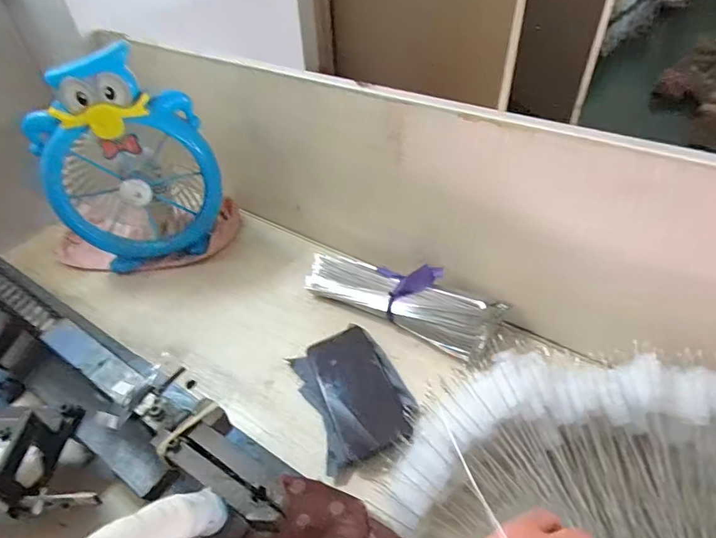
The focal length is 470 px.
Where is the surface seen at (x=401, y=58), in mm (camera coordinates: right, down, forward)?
(181, -882, 1967)

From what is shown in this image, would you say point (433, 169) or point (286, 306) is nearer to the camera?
point (433, 169)

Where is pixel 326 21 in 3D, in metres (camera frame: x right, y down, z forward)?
(-0.104, -0.821, 1.559)

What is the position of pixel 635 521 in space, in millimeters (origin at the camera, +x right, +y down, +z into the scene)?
(248, 226, 415)

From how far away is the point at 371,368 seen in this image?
54.7 cm

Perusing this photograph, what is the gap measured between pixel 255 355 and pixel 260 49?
117.3 cm

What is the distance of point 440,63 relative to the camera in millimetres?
2048

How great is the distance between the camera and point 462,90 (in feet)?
7.08

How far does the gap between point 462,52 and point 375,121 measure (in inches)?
67.74

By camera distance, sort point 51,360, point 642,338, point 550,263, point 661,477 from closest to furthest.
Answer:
point 661,477
point 642,338
point 550,263
point 51,360

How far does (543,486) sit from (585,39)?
7.175 ft

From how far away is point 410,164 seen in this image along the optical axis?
56.5 centimetres

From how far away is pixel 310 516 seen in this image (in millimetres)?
387

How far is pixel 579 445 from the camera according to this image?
1.454ft

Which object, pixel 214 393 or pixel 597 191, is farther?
pixel 214 393

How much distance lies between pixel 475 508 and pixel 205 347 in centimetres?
40.1

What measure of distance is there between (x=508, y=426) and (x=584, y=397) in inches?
3.27

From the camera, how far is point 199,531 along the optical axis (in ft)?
0.90

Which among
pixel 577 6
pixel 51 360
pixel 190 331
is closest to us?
pixel 51 360

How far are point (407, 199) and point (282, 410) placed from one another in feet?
0.99

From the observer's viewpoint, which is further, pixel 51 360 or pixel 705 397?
pixel 51 360

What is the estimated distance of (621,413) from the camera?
0.45 m

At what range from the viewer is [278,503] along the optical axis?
1.034 ft
